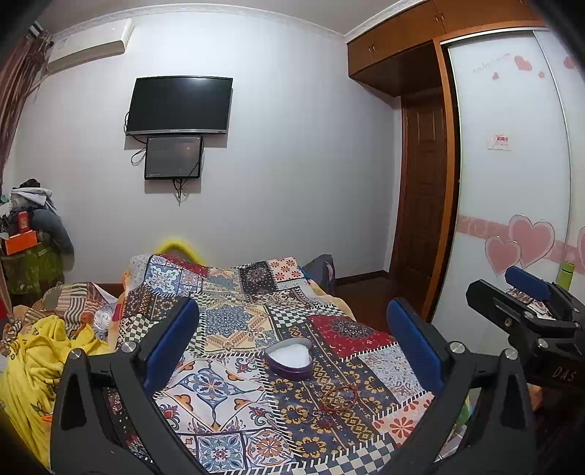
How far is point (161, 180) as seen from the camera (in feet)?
4.326

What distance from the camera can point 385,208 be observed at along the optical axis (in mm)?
2195

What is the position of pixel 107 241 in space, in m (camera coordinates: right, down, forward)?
(-1.347, 0.043, 1.213)

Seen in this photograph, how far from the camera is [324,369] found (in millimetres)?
373

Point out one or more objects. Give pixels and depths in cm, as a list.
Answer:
- dark TV [179,105]: 118.3 cm

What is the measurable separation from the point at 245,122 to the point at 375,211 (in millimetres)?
1480

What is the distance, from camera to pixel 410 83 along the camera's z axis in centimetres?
153.4

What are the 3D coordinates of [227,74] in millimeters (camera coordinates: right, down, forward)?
(-492, -1208, 1309)

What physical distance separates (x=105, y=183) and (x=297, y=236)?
1565 millimetres

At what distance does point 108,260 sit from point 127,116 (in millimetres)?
1050

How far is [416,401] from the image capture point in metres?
0.259

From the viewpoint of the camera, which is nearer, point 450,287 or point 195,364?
point 195,364

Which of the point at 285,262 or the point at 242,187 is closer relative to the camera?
the point at 285,262

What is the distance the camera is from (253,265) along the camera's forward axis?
1051mm

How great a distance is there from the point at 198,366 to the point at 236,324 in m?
0.178

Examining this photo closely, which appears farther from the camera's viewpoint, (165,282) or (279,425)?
(165,282)

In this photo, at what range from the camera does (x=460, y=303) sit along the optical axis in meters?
0.975

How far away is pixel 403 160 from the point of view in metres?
2.014
